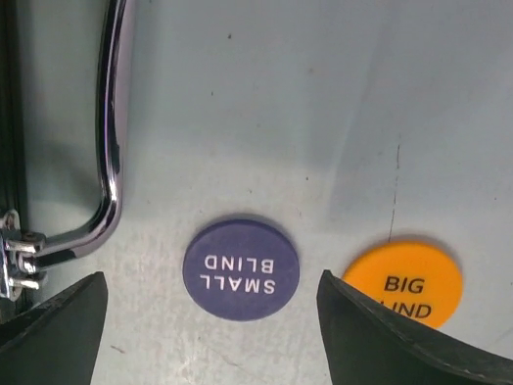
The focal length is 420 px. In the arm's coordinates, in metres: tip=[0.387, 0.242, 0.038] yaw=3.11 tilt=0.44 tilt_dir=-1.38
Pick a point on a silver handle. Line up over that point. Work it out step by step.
Silver handle: at (28, 254)
Spot straight below the gripper: (216, 252)
Error right in the picture ≈ -0.060 m
Error up in the picture ≈ 0.012 m
Picture right, in the arm's axes = (cos(yaw), sin(yaw)) = (cos(3.11), sin(3.11)) = (-1.000, 0.032)
Picture up, in the arm's axes = (-sin(yaw), cos(yaw)) = (-0.032, -1.000)
Move = error right × picture right + error up × picture up = -0.060 × (-1.000, 0.032) + 0.012 × (-0.032, -1.000) = (0.060, -0.014) m
New position = tip + move = (0.387, 0.242) + (0.060, -0.014) = (0.447, 0.228) m
Length of the move = √(0.060² + (-0.014)²) = 0.062 m
Lined up to begin with (within 0.02 m)? 0.062 ≥ 0.02, so no
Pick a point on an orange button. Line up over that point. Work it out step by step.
Orange button: at (405, 273)
Spot straight below the gripper: (216, 252)
Error right in the picture ≈ 0.075 m
Error up in the picture ≈ -0.007 m
Picture right, in the arm's axes = (cos(yaw), sin(yaw)) = (cos(3.11), sin(3.11)) = (-1.000, 0.032)
Picture up, in the arm's axes = (-sin(yaw), cos(yaw)) = (-0.032, -1.000)
Move = error right × picture right + error up × picture up = 0.075 × (-1.000, 0.032) + (-0.007) × (-0.032, -1.000) = (-0.075, 0.009) m
New position = tip + move = (0.387, 0.242) + (-0.075, 0.009) = (0.312, 0.251) m
Length of the move = √((-0.075)² + 0.009²) = 0.076 m
Lined up to begin with (within 0.02 m)? 0.076 ≥ 0.02, so no
